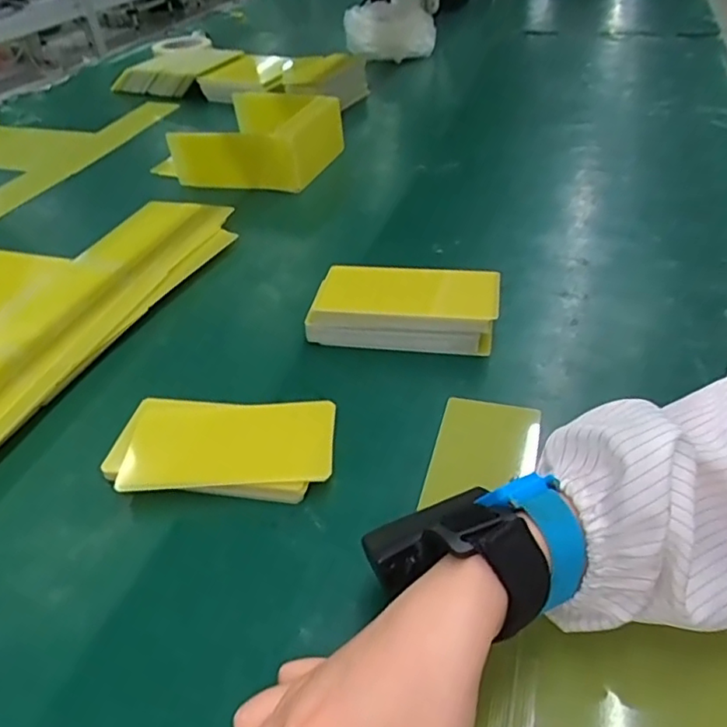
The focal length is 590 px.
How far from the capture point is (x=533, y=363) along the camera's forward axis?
0.459m

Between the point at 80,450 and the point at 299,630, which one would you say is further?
the point at 80,450

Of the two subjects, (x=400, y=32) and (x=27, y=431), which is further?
(x=400, y=32)

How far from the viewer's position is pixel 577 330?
0.483 metres

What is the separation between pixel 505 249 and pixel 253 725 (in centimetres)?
47.2

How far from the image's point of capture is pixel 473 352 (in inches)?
18.48

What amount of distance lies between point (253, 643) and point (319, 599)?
4.0cm

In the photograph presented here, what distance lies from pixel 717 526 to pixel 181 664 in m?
0.271

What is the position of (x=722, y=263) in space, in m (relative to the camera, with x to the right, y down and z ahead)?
(0.336, -0.094, 0.550)

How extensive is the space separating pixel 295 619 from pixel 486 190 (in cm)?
54.4

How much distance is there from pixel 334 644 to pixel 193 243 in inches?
16.84

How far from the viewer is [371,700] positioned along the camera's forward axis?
213 millimetres

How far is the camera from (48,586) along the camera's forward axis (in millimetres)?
339

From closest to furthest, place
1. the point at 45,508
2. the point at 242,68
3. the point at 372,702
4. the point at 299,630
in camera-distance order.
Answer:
1. the point at 372,702
2. the point at 299,630
3. the point at 45,508
4. the point at 242,68

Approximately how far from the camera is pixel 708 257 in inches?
22.09

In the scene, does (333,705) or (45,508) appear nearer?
(333,705)

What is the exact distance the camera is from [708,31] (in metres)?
1.215

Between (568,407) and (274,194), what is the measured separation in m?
0.484

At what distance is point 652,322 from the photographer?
19.16 inches

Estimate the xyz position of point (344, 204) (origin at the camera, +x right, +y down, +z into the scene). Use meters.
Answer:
(-0.024, -0.200, 0.747)

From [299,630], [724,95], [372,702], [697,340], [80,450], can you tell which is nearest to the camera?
[372,702]

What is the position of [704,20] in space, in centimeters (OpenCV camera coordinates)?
(73.1, -73.6, 126.7)

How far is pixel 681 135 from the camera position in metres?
0.813
